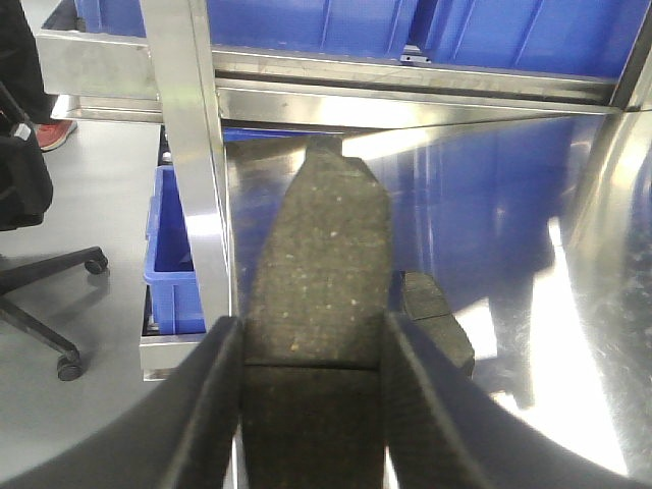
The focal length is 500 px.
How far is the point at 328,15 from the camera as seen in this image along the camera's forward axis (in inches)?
26.84

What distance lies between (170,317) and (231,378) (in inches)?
32.04

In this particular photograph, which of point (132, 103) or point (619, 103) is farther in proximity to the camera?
point (619, 103)

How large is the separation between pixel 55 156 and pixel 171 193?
123.3 cm

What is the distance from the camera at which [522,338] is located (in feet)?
1.27

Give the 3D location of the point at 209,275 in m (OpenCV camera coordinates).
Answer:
(-0.154, 0.079, 0.740)

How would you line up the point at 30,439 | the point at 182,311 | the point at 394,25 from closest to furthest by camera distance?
the point at 394,25, the point at 182,311, the point at 30,439

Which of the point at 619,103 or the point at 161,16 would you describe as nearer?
the point at 161,16

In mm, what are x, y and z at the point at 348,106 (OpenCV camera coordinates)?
(43, -144, 626)

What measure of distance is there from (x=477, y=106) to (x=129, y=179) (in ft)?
5.04

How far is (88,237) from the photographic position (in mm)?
1635

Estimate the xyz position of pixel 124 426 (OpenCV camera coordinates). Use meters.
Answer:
(-0.027, 0.029, 0.071)

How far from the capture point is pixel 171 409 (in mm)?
76

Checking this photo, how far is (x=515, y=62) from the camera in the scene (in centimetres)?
73.2

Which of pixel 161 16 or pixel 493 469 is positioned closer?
pixel 493 469

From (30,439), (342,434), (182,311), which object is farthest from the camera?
(30,439)

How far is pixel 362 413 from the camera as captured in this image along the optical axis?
10.8 cm

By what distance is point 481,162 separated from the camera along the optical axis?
23.35 inches

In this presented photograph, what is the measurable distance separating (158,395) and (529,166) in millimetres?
585

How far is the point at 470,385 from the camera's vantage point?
84mm

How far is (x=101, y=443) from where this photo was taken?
0.07 meters

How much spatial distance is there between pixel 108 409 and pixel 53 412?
12.2 cm

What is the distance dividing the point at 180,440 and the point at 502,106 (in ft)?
2.26
